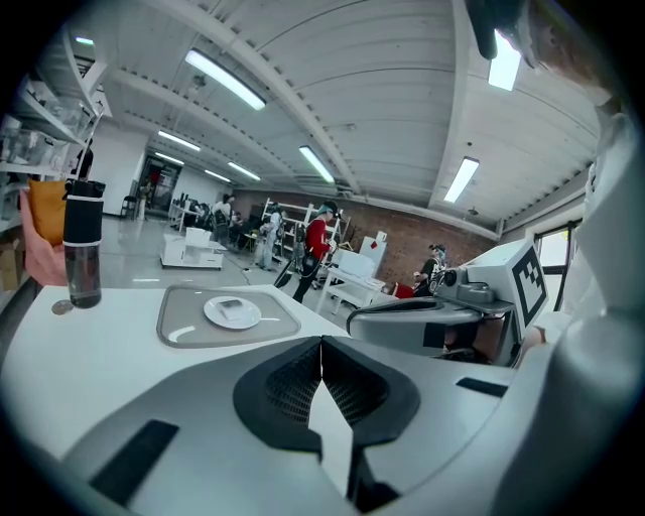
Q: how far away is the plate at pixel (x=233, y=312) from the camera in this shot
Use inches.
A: 14.1
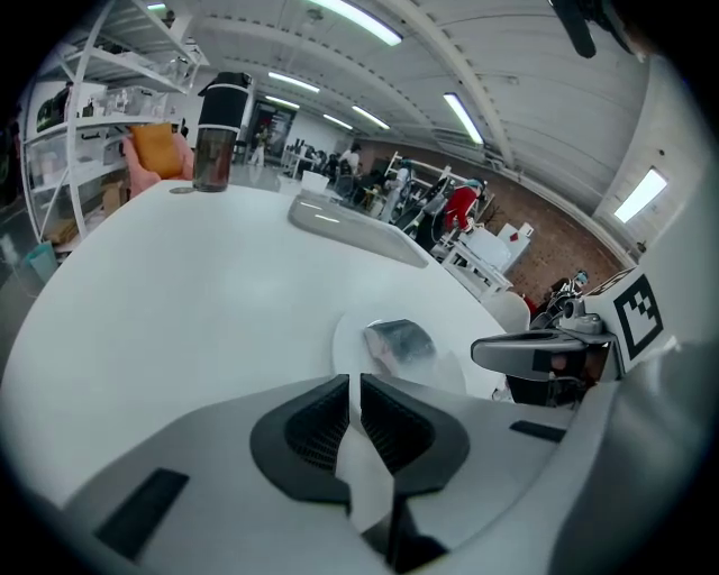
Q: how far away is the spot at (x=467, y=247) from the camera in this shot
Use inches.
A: 57.3
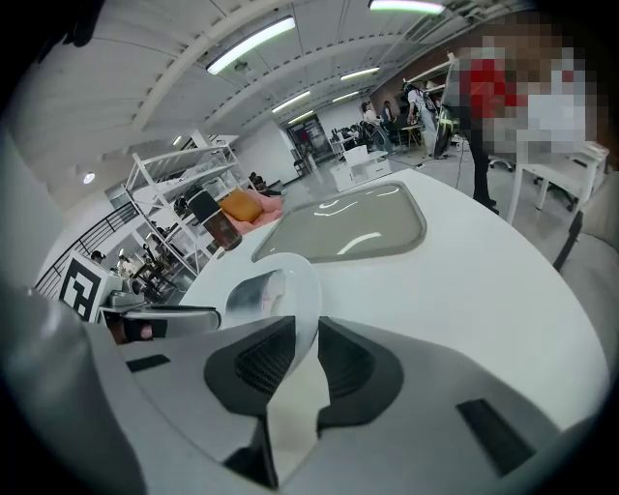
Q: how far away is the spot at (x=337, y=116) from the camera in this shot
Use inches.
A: 178.3
